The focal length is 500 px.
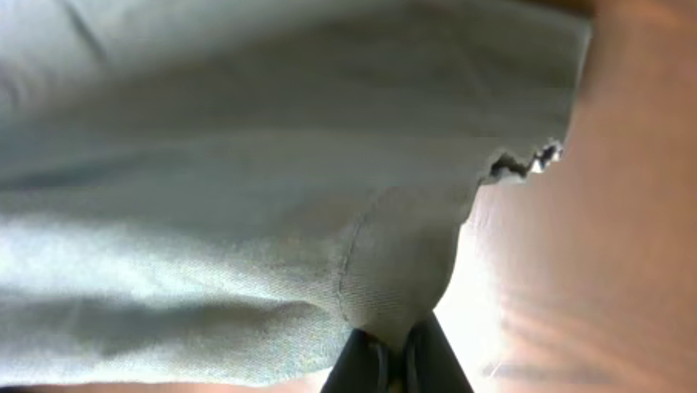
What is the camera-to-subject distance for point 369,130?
0.252 m

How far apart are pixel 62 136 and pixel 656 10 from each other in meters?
0.320

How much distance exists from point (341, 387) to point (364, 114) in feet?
0.655

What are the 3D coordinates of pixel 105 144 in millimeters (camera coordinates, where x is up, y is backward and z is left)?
(30, -295, 136)

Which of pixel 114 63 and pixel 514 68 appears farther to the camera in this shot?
pixel 114 63

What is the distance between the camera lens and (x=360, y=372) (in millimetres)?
70

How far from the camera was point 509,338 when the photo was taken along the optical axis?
275 mm

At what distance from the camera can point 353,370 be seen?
0.231ft

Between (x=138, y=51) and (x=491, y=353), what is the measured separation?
26.2cm

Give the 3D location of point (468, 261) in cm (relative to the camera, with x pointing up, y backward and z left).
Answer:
(-3.5, -26.8, -6.5)

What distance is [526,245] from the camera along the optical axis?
0.255 metres

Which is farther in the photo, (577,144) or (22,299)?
(22,299)

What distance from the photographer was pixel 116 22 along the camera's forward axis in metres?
0.287

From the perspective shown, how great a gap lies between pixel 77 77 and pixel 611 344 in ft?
1.102

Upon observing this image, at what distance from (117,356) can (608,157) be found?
26.2 cm

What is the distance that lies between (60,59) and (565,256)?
306 mm

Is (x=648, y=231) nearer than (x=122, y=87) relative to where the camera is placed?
Yes

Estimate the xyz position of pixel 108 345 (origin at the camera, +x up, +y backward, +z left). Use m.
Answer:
(-0.075, -0.268, 0.119)

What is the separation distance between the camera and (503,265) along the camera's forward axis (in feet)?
0.861

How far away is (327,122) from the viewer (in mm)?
259

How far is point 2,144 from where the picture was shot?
1.030ft
